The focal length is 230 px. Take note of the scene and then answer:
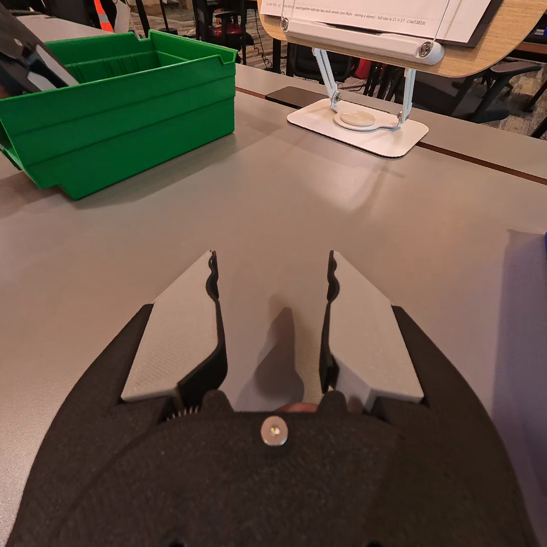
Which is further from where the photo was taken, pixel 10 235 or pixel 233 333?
pixel 10 235

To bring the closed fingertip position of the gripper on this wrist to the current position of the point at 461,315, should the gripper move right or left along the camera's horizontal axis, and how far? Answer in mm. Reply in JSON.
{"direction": "right", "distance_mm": 161}

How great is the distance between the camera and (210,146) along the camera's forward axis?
0.366 meters

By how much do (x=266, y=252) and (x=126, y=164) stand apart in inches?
8.73

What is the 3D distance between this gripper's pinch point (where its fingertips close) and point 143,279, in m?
0.133

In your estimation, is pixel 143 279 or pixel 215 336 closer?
pixel 215 336

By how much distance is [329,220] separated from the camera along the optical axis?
0.873 feet

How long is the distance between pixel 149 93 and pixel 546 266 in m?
0.464

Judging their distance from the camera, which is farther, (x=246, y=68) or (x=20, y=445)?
(x=246, y=68)

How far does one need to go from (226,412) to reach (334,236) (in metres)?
0.221

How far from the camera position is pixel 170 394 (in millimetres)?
61

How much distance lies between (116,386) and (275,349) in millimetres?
124

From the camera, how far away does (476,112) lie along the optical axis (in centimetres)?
115.6

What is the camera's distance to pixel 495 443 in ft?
0.169

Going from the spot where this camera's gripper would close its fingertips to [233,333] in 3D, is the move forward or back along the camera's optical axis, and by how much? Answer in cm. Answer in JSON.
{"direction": "forward", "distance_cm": 2.9}

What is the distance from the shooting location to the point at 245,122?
424mm

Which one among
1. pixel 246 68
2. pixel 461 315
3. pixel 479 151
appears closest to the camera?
pixel 461 315

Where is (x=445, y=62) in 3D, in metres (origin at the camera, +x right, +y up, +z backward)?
(0.188, 0.230, -0.250)

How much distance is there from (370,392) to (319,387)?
109 mm

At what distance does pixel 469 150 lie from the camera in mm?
380

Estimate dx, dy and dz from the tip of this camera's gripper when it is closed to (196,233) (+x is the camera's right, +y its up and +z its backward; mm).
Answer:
(-82, 29, -94)

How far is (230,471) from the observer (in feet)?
0.144

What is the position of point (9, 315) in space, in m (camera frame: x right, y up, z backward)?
(-0.213, -0.034, -0.185)

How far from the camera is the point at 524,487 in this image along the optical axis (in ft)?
0.428

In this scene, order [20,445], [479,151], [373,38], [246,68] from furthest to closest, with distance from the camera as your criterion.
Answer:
[246,68], [479,151], [373,38], [20,445]

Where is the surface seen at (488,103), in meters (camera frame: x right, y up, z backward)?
(1.044, 0.828, -1.116)

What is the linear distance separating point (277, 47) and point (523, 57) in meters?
2.079
